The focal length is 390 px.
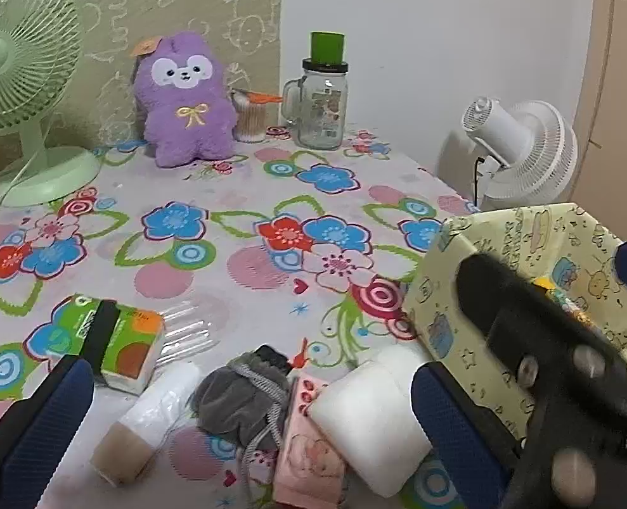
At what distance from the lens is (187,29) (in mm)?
532

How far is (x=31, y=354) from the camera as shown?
0.766 feet

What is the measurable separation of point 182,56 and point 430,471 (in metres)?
0.581

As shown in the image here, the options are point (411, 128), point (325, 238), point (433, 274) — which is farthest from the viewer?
point (411, 128)

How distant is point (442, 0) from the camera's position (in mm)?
684

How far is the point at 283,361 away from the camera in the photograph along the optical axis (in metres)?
0.232

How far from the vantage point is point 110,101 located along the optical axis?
541 millimetres

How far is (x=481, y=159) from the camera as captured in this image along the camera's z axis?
788mm

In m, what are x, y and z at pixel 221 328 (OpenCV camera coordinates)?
(-0.069, 0.057, 0.288)

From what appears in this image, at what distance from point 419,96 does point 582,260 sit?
600 millimetres

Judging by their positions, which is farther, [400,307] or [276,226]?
[276,226]

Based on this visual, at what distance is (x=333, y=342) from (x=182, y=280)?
14.1 cm

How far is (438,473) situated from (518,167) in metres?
0.747

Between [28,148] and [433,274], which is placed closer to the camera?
[433,274]

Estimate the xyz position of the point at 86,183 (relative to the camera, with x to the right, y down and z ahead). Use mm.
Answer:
(-303, -97, 456)

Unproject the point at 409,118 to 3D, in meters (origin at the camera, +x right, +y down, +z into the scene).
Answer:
(0.222, -0.300, 0.823)

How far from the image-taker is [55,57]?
0.315 m

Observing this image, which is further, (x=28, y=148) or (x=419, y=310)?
(x=28, y=148)

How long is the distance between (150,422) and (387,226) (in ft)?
1.053

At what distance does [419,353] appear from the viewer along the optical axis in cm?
28.9

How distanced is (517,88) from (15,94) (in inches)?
44.19

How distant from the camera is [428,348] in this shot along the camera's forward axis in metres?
0.286

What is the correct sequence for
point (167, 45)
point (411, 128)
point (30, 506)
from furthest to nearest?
point (411, 128) > point (167, 45) > point (30, 506)
